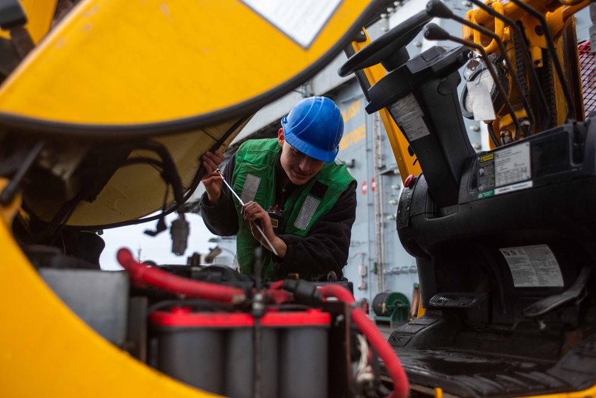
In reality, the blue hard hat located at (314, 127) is 22.7 centimeters wide.
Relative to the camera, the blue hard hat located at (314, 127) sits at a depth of 278.6 centimeters.
